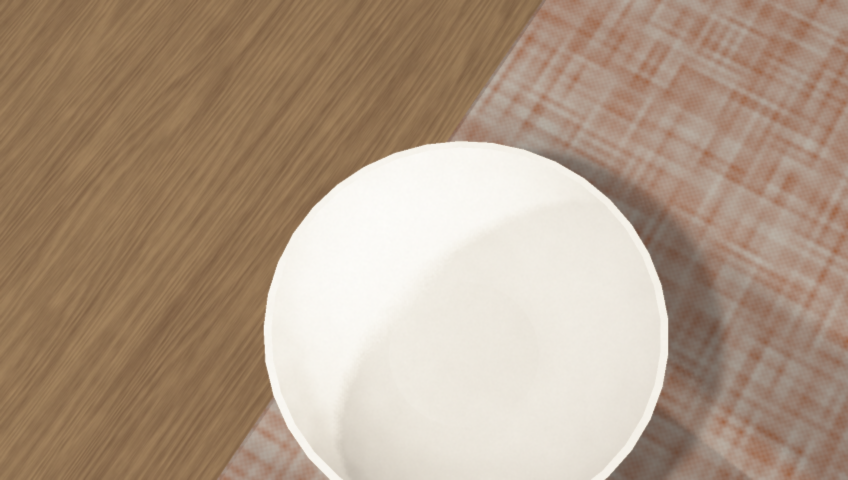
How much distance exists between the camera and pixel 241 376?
3.915 ft

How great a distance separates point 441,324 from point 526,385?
4.6 cm

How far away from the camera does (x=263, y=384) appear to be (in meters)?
1.189

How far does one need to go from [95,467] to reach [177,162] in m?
0.369

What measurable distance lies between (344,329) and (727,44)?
237mm

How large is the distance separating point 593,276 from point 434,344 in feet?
0.249

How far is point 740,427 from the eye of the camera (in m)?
0.462

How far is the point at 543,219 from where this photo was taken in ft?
1.547

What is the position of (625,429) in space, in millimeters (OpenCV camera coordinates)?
(79, 75, 421)

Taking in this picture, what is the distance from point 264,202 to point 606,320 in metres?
0.856

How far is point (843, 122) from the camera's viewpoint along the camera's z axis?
1.682ft

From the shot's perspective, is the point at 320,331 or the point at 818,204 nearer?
the point at 320,331

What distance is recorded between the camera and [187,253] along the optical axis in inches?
49.10

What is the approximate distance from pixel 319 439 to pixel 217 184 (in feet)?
2.914

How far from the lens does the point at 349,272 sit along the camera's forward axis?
18.55 inches

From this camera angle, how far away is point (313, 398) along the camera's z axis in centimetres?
44.2

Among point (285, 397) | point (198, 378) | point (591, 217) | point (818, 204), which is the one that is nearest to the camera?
point (285, 397)

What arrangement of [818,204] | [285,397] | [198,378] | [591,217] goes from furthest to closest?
[198,378]
[818,204]
[591,217]
[285,397]

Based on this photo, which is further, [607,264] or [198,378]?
[198,378]

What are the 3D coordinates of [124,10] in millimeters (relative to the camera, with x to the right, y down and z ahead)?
(-383, -294, 1368)

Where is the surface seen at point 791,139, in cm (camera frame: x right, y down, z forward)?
(17.5, -4.8, 51.0)

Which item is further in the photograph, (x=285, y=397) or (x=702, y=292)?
(x=702, y=292)

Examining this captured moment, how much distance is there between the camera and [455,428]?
18.11 inches
